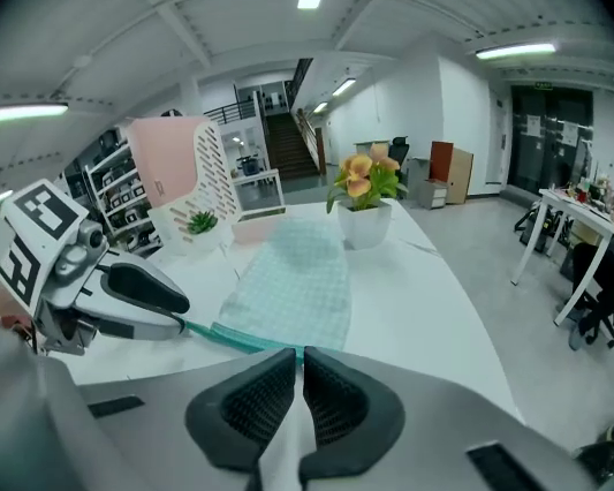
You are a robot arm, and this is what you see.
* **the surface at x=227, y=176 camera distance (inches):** 19.9
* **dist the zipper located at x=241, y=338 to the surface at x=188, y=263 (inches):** 11.2
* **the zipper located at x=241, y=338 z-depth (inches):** 5.5
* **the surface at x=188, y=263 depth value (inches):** 13.2
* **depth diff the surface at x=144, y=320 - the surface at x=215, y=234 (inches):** -10.3
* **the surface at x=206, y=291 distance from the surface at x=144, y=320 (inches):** 5.3
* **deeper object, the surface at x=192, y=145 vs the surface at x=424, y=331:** surface at x=192, y=145
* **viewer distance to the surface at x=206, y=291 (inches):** 9.5
